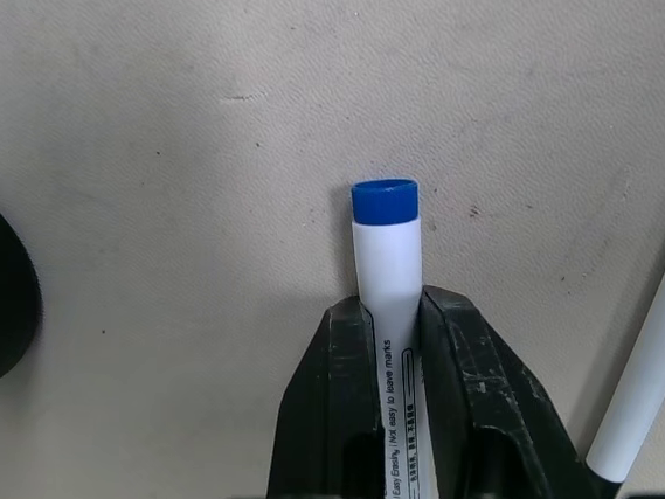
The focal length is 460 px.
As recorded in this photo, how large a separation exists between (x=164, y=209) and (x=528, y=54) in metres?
0.085

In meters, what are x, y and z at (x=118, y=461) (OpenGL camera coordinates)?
(-0.063, -0.063, -0.136)

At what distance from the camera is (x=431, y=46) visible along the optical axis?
3.63 inches

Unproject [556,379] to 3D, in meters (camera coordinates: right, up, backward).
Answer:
(0.056, -0.033, -0.113)

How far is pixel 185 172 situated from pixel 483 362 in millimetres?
74

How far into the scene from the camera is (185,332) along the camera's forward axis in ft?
0.386

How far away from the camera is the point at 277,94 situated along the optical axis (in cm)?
9.8

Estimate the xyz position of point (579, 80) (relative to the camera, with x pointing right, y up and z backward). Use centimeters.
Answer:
(5.0, 3.5, -9.2)

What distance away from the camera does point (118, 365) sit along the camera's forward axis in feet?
0.404

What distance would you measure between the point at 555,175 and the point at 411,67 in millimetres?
39

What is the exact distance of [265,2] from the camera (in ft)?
0.302

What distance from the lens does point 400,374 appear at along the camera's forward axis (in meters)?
0.097

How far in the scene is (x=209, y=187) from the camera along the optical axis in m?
0.105

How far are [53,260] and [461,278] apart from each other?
0.100 metres

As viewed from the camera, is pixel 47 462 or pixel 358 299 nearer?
pixel 358 299

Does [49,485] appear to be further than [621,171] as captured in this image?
Yes

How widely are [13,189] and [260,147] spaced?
61 millimetres

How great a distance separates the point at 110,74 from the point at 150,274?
0.046 meters

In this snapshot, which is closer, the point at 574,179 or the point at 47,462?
the point at 574,179

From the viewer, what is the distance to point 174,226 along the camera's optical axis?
0.356ft

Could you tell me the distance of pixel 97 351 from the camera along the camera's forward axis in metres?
0.123
